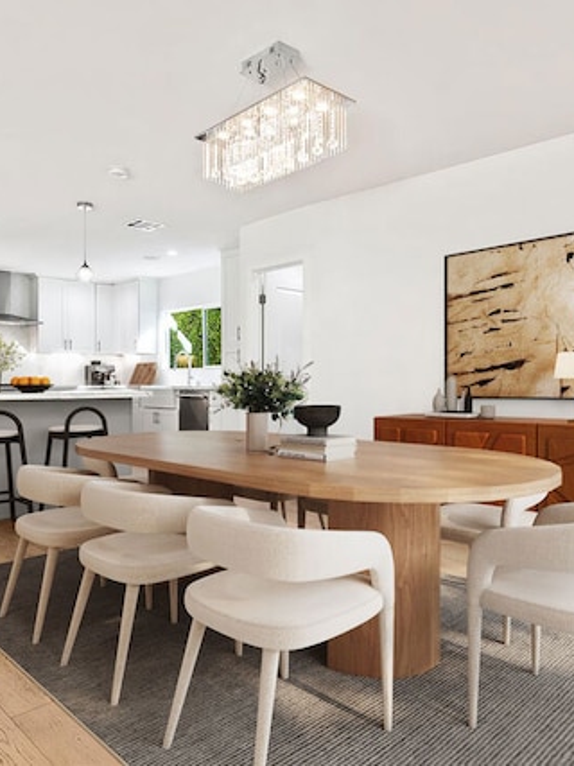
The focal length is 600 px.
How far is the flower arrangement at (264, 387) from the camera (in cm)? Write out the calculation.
Edges: (216, 392), (306, 389)
Real size ≈ 37.5 cm
Apparent size = √((306 - 216)² + (392 - 389)²) = 90 px
Depth = focal length · real size / apparent size = 600 · 37.5 / 90 = 250.0 cm
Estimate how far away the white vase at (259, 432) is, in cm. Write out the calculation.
Edges: (258, 412), (257, 451)
Real size ≈ 16.7 cm
Apparent size = √((258 - 257)² + (451 - 412)²) = 39 px
Depth = focal length · real size / apparent size = 600 · 16.7 / 39 = 256.9 cm
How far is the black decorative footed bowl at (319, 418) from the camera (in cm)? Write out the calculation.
Edges: (292, 414), (340, 414)
Real size ≈ 19.1 cm
Apparent size = 340 - 292 = 48 px
Depth = focal length · real size / apparent size = 600 · 19.1 / 48 = 238.8 cm
